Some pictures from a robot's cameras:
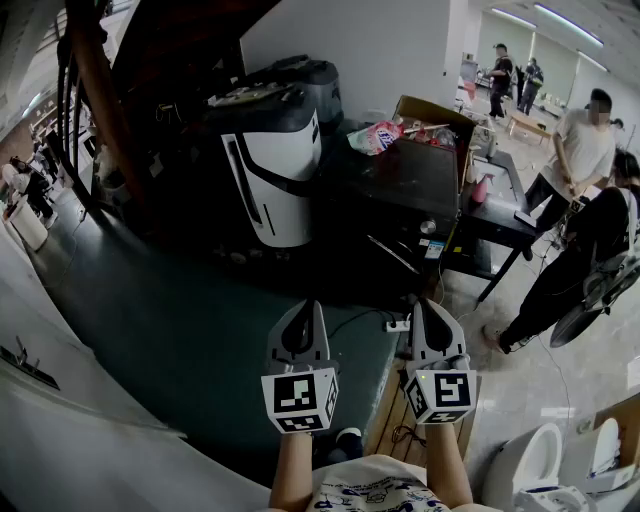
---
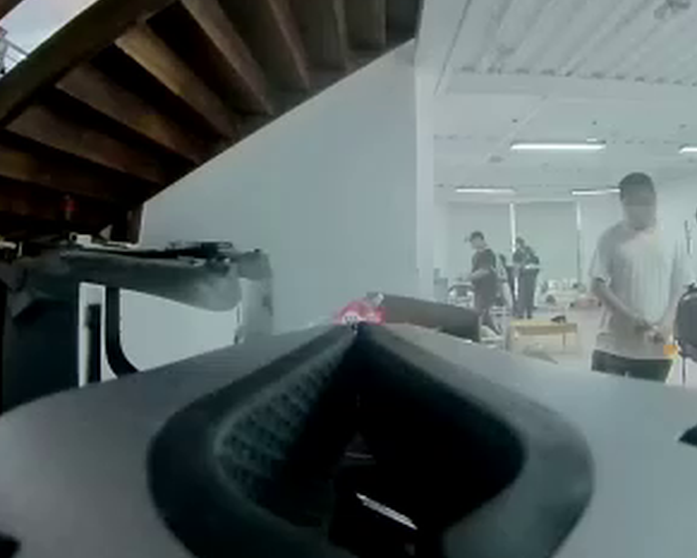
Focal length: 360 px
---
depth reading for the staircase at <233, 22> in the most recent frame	1.34 m
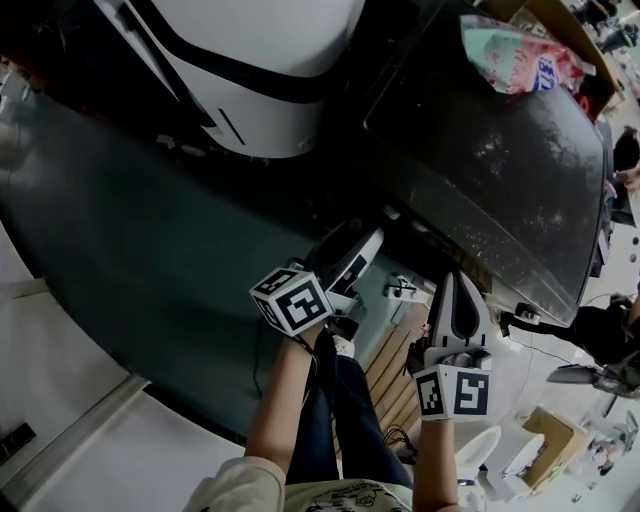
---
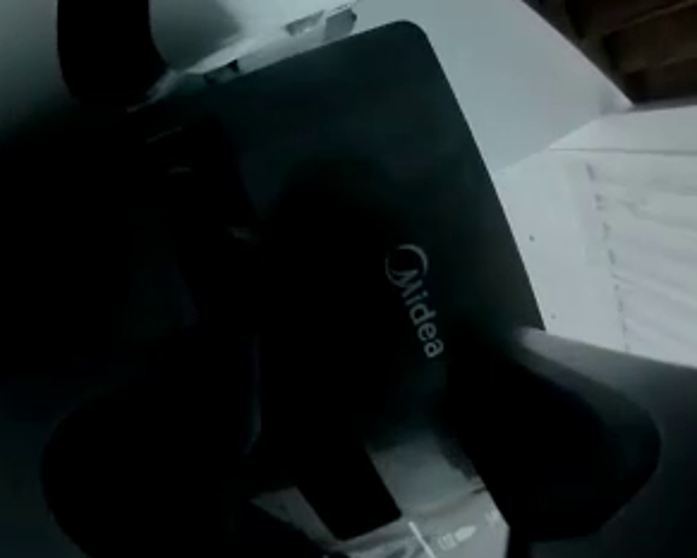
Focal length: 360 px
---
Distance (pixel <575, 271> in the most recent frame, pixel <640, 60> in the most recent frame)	2.22 m
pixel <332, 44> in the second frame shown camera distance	1.78 m
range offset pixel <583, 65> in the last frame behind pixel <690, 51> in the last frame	0.51 m
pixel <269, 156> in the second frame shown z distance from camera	2.26 m
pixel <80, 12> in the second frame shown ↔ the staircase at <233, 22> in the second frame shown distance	0.68 m
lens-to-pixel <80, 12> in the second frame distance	0.93 m
